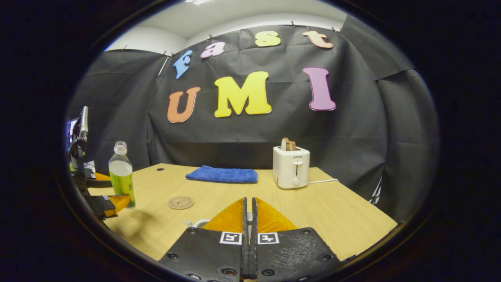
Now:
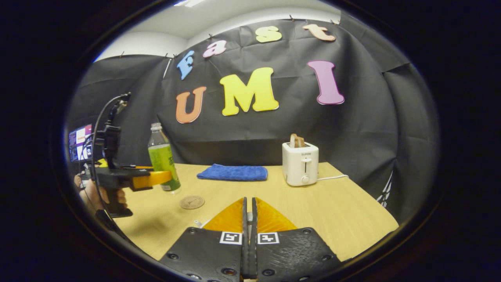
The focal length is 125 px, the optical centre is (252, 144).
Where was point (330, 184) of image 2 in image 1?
[321, 187]
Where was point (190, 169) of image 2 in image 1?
[178, 170]
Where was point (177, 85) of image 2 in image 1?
[171, 84]
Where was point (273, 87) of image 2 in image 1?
[267, 91]
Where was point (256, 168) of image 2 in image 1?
[246, 170]
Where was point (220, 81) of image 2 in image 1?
[215, 83]
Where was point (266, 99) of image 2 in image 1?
[259, 102]
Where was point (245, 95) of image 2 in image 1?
[239, 98]
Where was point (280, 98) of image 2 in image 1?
[273, 103]
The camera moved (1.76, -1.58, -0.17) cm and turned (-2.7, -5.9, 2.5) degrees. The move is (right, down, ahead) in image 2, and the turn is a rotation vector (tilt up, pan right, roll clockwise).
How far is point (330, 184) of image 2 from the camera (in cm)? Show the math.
In image 1: (321, 187)
Lens distortion: too large to triangulate
Depth: about 40.6 cm
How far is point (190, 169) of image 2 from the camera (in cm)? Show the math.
In image 1: (178, 170)
Lens distortion: too large to triangulate
Depth: about 73.9 cm
